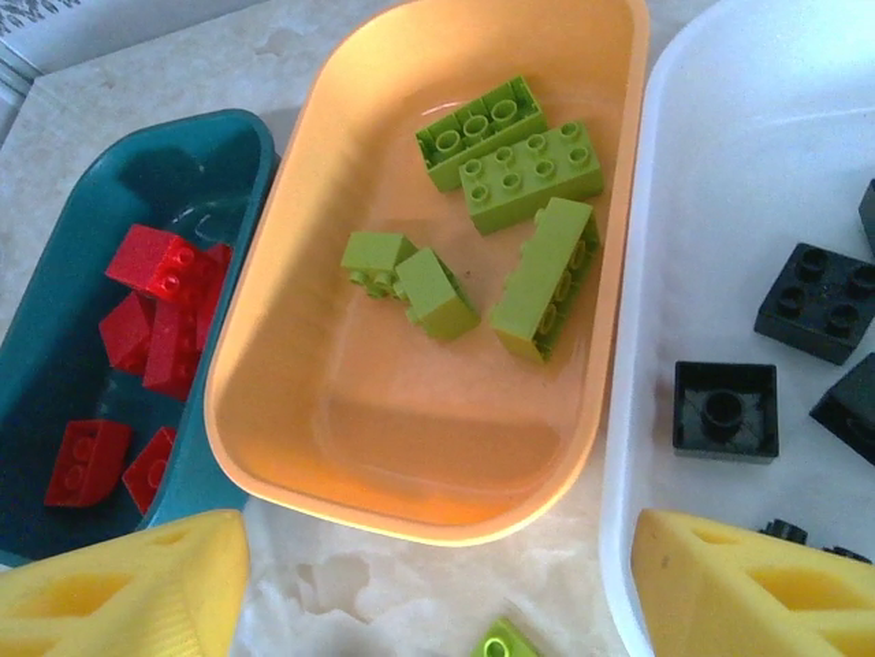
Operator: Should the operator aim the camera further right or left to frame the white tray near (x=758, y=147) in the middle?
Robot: Right.
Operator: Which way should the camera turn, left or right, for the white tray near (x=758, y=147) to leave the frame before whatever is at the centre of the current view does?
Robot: Left.
